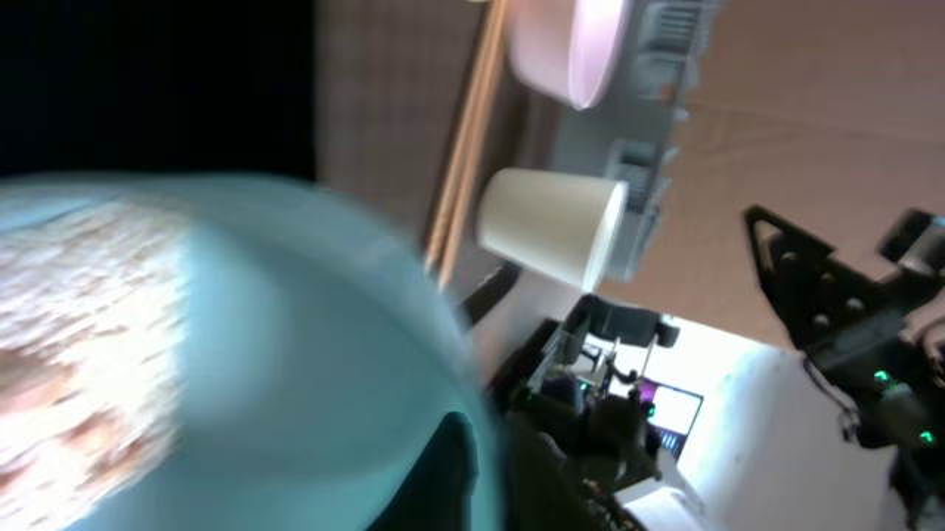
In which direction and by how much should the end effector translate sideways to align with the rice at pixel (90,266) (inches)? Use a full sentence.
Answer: The side offset from the fingertips to the rice at pixel (90,266) works out to 3.2 inches to the left.
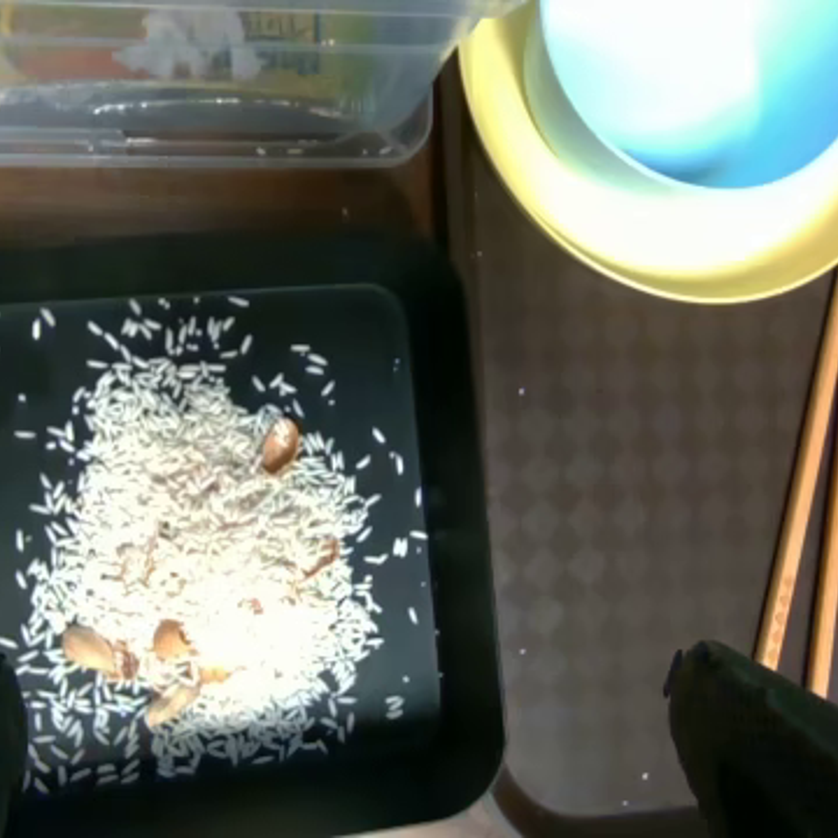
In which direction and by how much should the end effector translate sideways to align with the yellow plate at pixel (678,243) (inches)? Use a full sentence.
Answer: The side offset from the fingertips to the yellow plate at pixel (678,243) works out to 5.1 inches to the right.
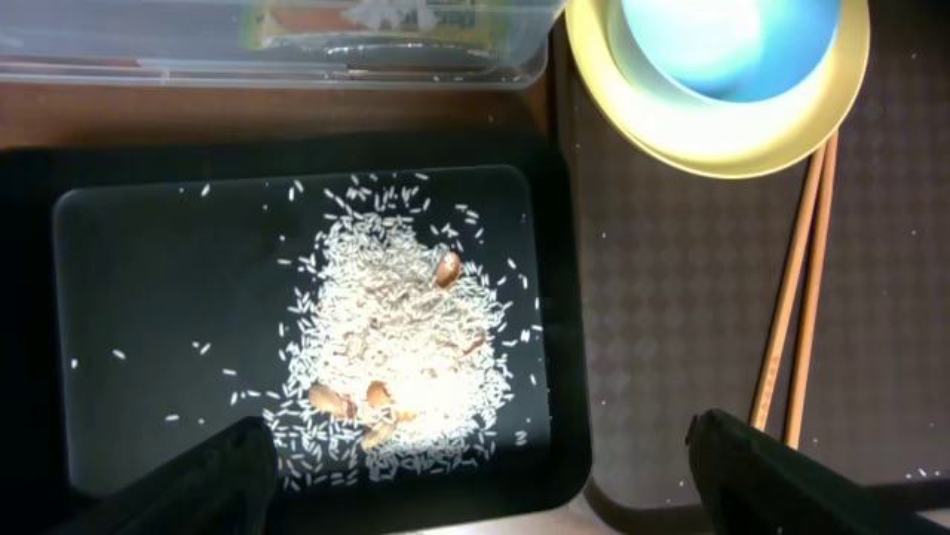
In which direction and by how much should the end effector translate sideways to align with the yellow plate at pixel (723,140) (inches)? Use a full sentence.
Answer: The side offset from the fingertips to the yellow plate at pixel (723,140) works out to 5.8 inches to the right.
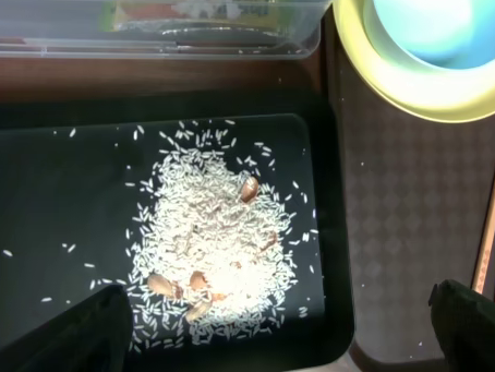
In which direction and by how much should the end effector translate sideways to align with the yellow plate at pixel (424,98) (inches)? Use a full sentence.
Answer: The side offset from the fingertips to the yellow plate at pixel (424,98) works out to 4.7 inches to the right.
